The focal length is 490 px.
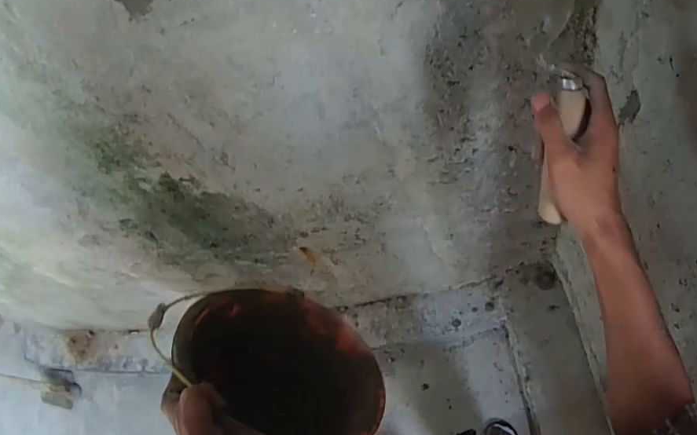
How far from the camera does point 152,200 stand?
0.851 meters

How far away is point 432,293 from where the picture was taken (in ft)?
4.546

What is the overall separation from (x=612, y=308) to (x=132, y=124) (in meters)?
0.663

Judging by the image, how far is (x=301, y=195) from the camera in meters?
0.868

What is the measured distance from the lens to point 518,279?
1.321 m

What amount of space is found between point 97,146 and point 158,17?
30.2cm

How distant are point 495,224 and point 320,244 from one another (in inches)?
15.42

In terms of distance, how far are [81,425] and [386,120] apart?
1712 millimetres

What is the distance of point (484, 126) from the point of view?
2.451 feet

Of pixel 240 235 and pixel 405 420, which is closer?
pixel 240 235

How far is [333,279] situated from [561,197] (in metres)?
0.929

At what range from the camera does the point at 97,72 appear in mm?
571

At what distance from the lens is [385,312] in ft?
4.645

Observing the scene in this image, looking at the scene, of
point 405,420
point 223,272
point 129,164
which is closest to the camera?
point 129,164

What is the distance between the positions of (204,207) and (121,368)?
3.456ft

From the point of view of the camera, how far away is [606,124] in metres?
0.346

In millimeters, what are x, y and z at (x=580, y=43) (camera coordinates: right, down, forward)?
(327, -235, 591)

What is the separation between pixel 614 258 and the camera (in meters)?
0.346

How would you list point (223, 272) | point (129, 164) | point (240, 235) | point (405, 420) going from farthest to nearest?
1. point (405, 420)
2. point (223, 272)
3. point (240, 235)
4. point (129, 164)

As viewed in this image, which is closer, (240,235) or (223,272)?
(240,235)

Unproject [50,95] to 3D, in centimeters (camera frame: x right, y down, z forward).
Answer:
(-44.2, -15.8, 60.0)

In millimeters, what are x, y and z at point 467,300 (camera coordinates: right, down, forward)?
(336, 245, 1353)
